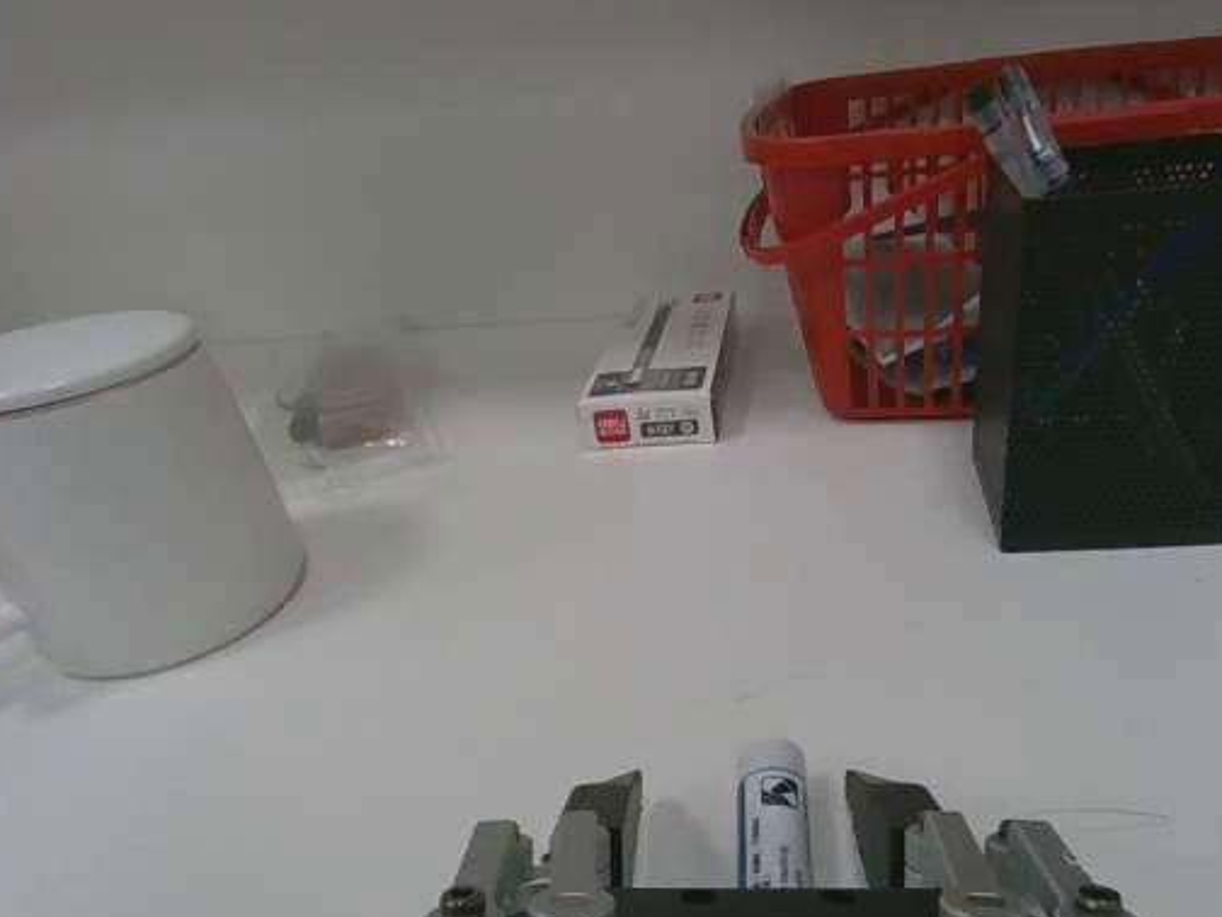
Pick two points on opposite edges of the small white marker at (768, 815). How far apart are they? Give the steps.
True size ≈ 1.5 cm
Opposite edges: (738, 815), (808, 815)
Size in pixels = 808 - 738 = 70 px
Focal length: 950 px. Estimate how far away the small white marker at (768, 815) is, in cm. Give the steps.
Depth = focal length · true size / size in pixels = 950 · 1.5 / 70 = 20.4 cm
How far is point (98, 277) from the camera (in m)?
0.61
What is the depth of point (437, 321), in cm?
58.5
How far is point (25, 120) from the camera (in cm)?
56.0
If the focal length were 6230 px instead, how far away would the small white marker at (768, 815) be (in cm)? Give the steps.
Depth = focal length · true size / size in pixels = 6230 · 1.5 / 70 = 133.5 cm
